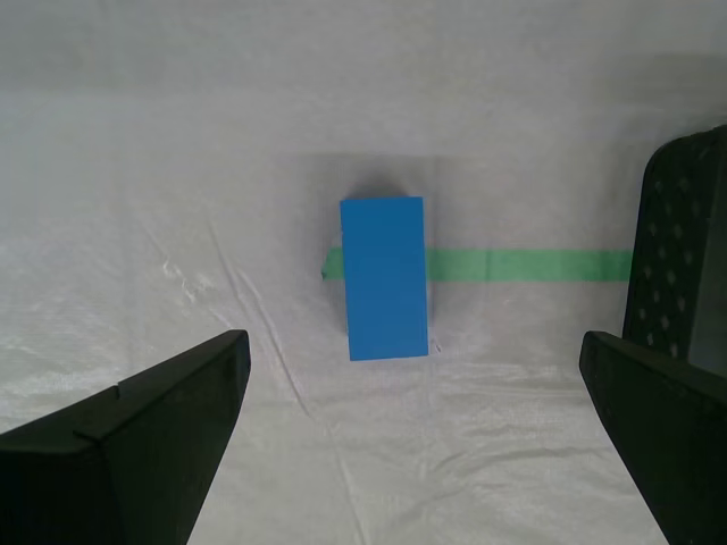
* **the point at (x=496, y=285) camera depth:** 26 cm.
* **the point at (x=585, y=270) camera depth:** 26 cm.
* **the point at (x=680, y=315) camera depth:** 22 cm.
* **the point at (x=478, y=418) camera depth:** 28 cm.
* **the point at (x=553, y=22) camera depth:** 24 cm.
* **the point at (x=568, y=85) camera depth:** 25 cm.
